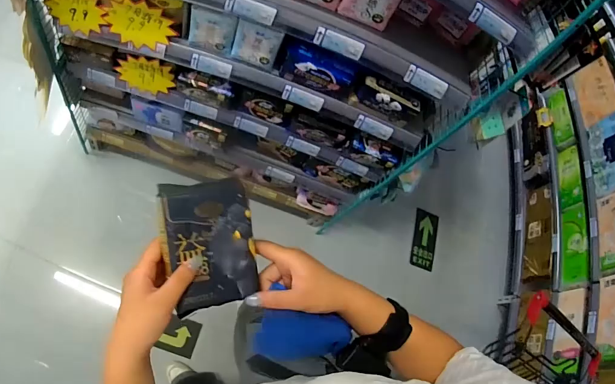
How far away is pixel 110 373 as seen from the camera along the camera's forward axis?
0.29 meters

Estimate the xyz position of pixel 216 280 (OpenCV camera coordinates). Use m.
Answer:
(-0.088, 0.088, 0.355)

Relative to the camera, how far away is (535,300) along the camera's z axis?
0.72 meters

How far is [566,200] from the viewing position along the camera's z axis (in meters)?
1.53

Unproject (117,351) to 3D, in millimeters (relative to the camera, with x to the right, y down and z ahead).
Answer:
(-171, 152, 292)

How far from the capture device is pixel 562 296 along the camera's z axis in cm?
125.0

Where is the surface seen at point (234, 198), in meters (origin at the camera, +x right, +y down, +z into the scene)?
(-0.074, 0.007, 0.373)

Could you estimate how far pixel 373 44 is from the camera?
0.66 metres

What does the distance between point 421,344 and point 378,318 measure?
68 millimetres

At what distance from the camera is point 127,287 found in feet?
1.04

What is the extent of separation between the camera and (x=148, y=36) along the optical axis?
0.71 metres

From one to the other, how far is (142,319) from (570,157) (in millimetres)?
2115

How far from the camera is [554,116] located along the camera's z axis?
177.5 centimetres

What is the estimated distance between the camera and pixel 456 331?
6.183 ft
